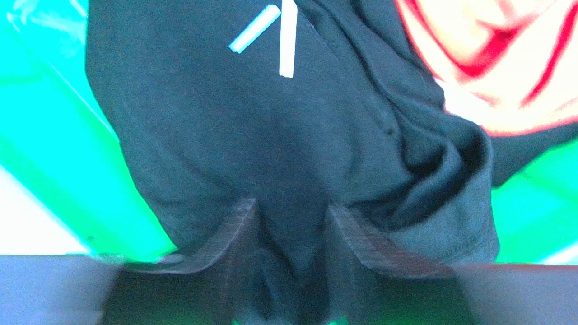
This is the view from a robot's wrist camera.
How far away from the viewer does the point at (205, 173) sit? Approx. 0.131m.
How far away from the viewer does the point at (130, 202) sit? Approx. 0.148m.
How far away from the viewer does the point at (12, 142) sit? Approx. 0.118m.
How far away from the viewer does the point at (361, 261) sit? Approx. 0.072m.
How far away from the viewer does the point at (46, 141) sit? Approx. 0.129m.
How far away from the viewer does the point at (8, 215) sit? Approx. 0.180m.
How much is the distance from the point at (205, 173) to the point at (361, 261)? Approx. 0.084m.
